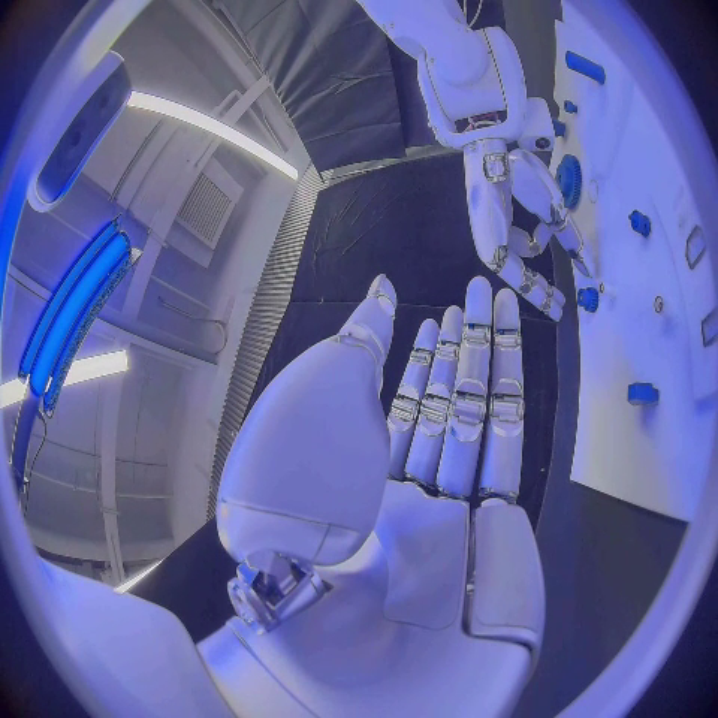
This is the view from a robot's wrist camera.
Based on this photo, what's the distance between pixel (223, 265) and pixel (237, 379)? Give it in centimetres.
The 3D distance between pixel (223, 265) and pixel (237, 379) comes to 103cm.
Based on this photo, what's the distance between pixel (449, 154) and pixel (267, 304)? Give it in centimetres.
The 3D distance between pixel (449, 154) and pixel (267, 304) comes to 137cm.
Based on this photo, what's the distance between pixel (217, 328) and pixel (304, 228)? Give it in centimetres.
The 3D distance between pixel (217, 328) and pixel (304, 228) comes to 112cm.
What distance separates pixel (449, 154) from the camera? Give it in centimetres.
Pixel (449, 154) lies at roughly 83cm from the camera.
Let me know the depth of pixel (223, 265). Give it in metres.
The z-distance from the camera to pixel (223, 265) is 1.66m.
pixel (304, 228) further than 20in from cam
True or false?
True
